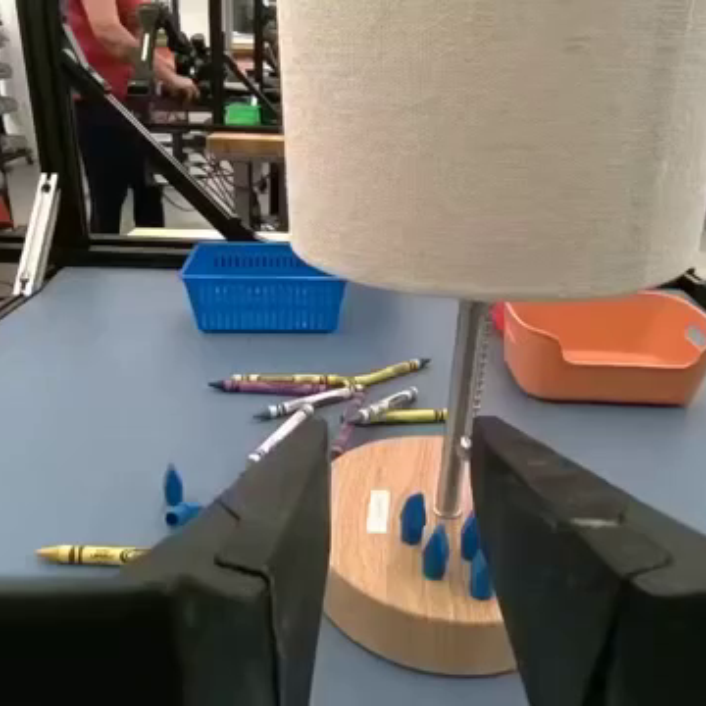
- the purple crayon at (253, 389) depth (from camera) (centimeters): 48.5
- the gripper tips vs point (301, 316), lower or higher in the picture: lower
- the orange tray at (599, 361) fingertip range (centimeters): 39.9
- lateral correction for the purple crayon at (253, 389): left
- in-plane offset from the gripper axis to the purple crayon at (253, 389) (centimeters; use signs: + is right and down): -7.4, 14.1
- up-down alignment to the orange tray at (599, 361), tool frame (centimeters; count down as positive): 11.5
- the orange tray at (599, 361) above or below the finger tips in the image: above
